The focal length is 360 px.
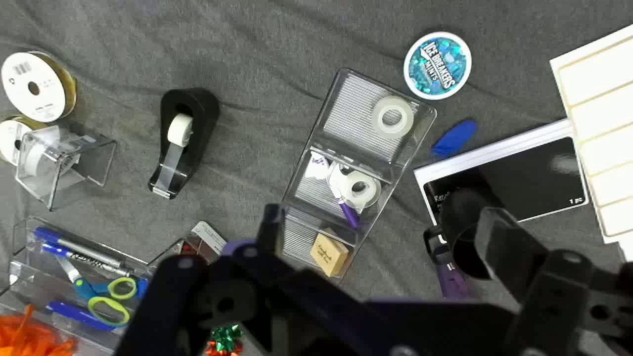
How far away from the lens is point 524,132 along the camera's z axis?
0.473 meters

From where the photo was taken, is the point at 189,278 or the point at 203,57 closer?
the point at 189,278

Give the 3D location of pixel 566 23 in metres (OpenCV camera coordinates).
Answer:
(0.286, -0.179, 0.416)

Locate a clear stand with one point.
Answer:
(101,162)

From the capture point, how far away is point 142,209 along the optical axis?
2.013 ft

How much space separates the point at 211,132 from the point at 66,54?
0.229 meters

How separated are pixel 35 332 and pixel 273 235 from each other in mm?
747

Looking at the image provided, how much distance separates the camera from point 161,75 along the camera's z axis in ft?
1.670

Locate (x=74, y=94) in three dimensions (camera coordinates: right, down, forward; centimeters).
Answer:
(-36.0, -12.7, 53.9)

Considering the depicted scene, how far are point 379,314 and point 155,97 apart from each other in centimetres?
52.8

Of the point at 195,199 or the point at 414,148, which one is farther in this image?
the point at 195,199

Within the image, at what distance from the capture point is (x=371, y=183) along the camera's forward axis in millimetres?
510

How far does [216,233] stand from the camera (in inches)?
23.93

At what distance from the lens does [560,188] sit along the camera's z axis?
492 mm

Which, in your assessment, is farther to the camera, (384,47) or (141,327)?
(384,47)

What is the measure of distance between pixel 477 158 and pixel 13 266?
82.0 cm

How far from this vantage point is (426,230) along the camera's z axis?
515 millimetres

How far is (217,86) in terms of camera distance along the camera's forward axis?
50.5cm
